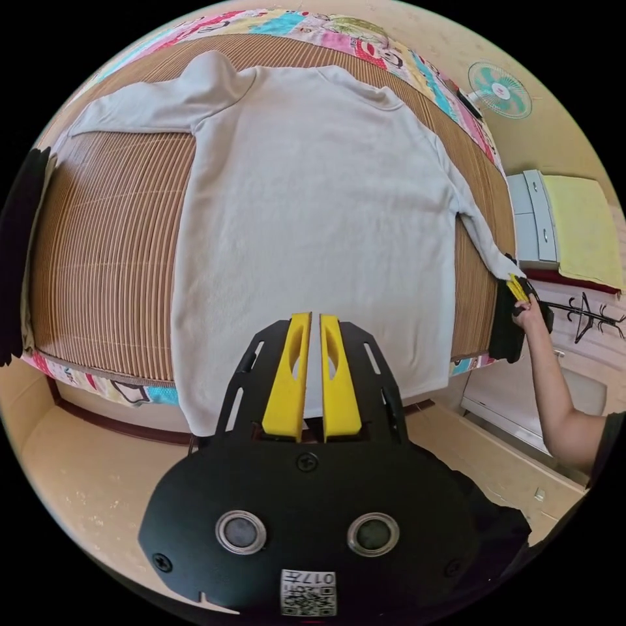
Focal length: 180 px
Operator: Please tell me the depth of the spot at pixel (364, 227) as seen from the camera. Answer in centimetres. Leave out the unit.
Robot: 26.5
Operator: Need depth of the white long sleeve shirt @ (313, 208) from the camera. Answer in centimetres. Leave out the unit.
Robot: 23.5
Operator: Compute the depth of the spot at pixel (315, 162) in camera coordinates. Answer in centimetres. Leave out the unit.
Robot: 22.3
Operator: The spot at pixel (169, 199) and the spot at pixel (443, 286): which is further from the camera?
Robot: spot at pixel (443, 286)
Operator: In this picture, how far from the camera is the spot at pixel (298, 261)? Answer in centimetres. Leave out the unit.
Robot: 23.9
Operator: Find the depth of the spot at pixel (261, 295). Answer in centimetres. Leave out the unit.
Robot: 22.8
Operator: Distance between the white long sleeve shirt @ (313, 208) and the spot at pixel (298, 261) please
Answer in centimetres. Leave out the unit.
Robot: 8.2
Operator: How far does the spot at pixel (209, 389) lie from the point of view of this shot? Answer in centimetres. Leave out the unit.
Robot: 21.4
